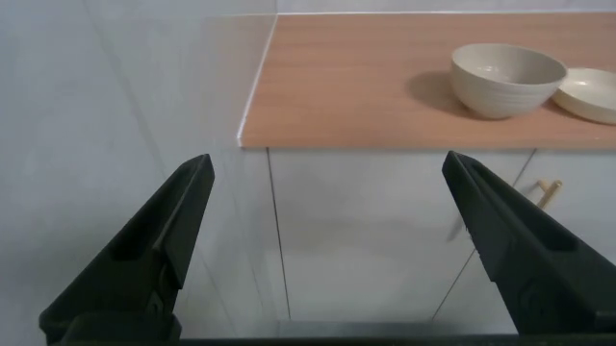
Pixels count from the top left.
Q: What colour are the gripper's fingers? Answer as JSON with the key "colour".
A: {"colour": "black"}
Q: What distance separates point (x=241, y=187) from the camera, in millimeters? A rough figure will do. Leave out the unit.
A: 468
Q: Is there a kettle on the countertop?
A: No, there isn't.
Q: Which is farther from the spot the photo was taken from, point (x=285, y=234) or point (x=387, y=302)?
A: point (x=387, y=302)
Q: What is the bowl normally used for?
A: It is normally used for holding or serving food.
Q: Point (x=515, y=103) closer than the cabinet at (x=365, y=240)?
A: yes
